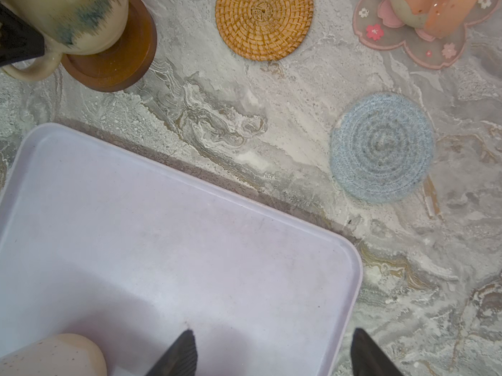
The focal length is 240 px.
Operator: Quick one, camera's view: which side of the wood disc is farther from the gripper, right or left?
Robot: left
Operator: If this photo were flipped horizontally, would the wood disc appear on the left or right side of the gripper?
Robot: right
